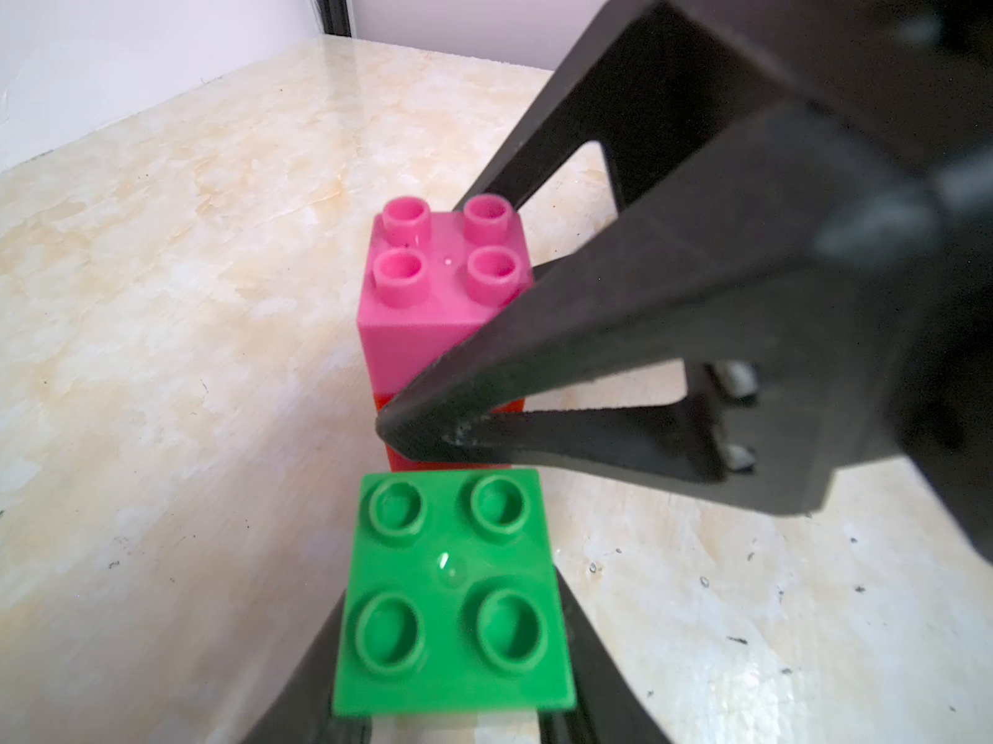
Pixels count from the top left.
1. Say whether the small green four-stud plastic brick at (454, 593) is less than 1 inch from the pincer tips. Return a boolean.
False
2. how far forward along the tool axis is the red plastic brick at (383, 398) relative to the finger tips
About 1.1 centimeters.
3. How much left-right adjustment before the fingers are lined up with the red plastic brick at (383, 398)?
Should be 1.4 centimeters to the left.
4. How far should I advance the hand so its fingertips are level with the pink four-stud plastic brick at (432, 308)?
Roughly 0.7 centimeters ahead of the tips.
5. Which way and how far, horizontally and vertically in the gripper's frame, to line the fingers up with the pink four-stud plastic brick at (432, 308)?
You'd move 0.3 centimeters to the left and 6.2 centimeters up.
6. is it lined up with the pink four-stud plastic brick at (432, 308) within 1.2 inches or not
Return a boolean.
False
